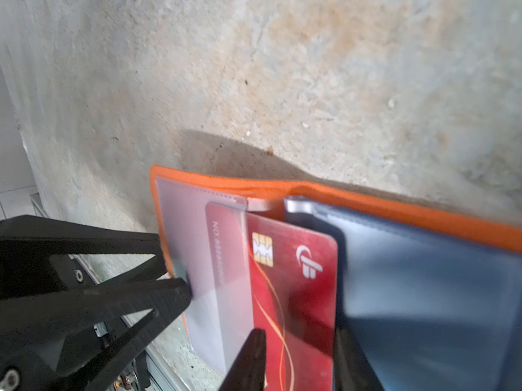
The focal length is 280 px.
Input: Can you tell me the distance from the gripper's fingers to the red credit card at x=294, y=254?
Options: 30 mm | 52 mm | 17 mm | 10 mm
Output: 30 mm
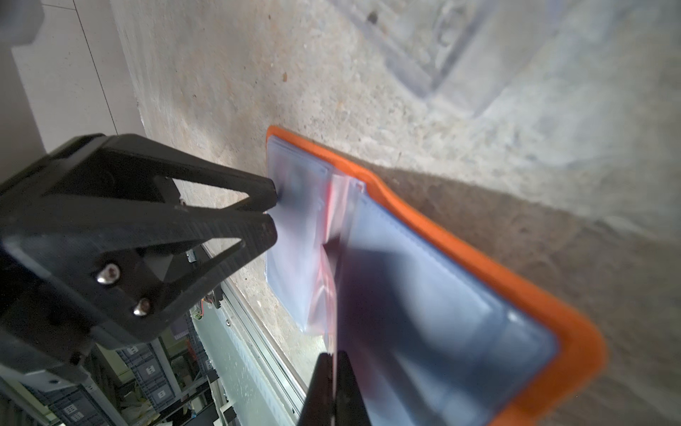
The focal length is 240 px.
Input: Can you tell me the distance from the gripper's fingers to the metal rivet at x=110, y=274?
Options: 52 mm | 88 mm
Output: 88 mm
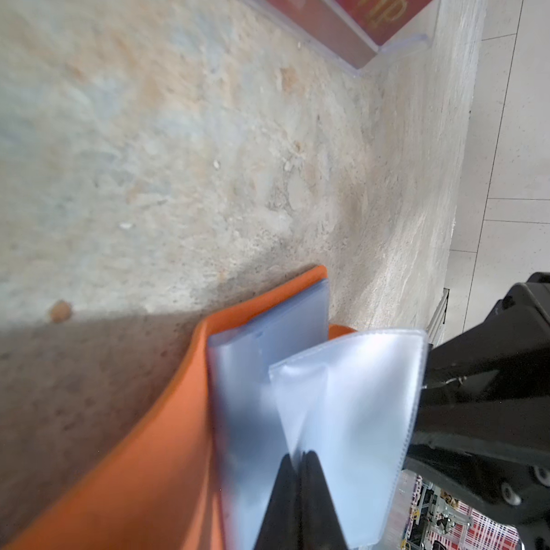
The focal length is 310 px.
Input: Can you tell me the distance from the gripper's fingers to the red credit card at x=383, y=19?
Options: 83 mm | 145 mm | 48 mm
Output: 145 mm
